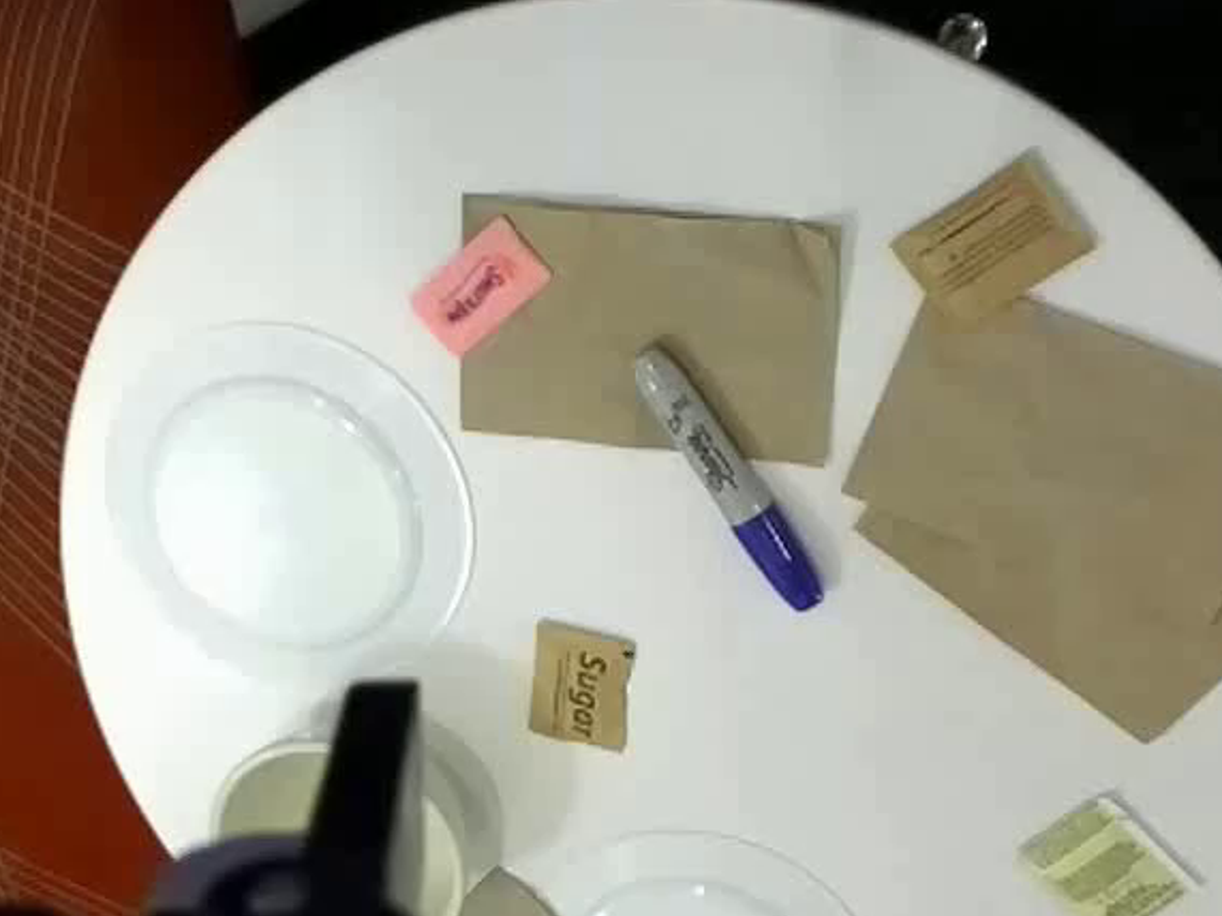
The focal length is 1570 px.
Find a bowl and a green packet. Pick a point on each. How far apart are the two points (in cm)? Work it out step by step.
Bowl: pixel (260, 788), depth ≈ 79.3 cm
Green packet: pixel (1109, 867), depth ≈ 74.2 cm
Offset in the image plane ≈ 41.2 cm
Depth offset = 79.3 − 74.2 = 5.1 cm
Distance = √(offset in the image plane² + depth offset²) = √(41.2² + 5.1²) = 41.5 cm
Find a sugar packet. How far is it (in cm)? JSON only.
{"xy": [578, 685], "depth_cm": 75.7}
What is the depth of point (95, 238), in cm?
100.6
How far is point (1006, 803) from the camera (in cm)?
73.9
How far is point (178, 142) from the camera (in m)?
1.044
